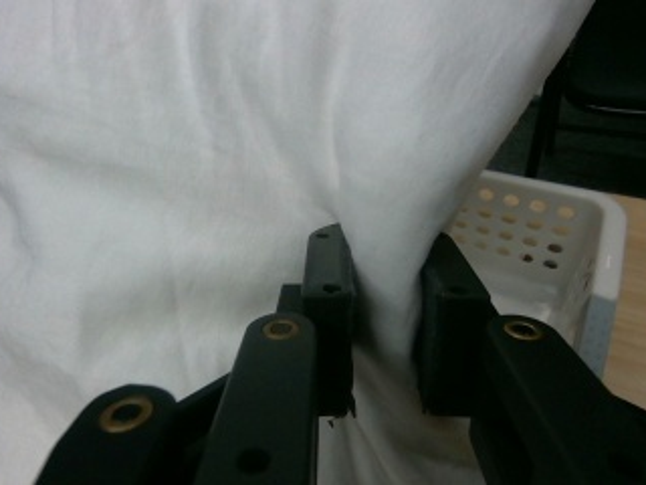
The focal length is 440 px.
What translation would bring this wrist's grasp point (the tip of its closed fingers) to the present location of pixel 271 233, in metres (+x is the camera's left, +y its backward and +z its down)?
(0.025, -0.006, -0.009)

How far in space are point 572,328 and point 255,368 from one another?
0.21 meters

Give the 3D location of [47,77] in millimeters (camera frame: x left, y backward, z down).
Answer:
(81, -129, -48)

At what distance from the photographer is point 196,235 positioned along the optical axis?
123mm

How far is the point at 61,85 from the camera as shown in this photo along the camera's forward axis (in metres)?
0.13

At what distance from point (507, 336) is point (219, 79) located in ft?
0.32

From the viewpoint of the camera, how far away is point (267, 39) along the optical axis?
108 mm

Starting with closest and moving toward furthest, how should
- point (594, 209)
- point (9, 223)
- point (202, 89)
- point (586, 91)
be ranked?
point (202, 89)
point (9, 223)
point (594, 209)
point (586, 91)

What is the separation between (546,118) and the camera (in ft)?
2.78

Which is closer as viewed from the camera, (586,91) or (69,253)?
(69,253)

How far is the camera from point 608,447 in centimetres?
4.6

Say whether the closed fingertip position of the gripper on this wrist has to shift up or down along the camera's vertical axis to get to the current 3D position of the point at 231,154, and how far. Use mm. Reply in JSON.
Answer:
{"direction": "up", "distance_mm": 31}

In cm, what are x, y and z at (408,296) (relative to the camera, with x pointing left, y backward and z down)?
(-1.7, -8.7, 1.1)

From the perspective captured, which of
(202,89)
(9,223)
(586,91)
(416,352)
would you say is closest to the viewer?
(416,352)

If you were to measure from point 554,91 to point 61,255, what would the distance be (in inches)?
35.36

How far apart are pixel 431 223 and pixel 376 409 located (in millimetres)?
40

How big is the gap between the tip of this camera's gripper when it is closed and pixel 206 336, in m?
0.05

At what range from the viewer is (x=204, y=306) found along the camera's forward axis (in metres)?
0.12

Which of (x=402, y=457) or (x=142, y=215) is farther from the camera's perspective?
(x=142, y=215)

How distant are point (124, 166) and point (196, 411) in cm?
9.1

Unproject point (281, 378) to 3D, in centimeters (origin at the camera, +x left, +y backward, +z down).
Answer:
(0.6, -6.1, 1.9)

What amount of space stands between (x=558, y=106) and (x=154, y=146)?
92.0cm

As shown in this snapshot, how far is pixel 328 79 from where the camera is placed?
9.6 centimetres

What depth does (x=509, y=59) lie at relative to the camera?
74 mm

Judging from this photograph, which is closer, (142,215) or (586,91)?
(142,215)

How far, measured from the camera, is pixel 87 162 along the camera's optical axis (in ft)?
0.45

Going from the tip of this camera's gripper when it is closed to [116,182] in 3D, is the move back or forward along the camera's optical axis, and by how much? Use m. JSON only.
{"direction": "forward", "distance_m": 0.020}
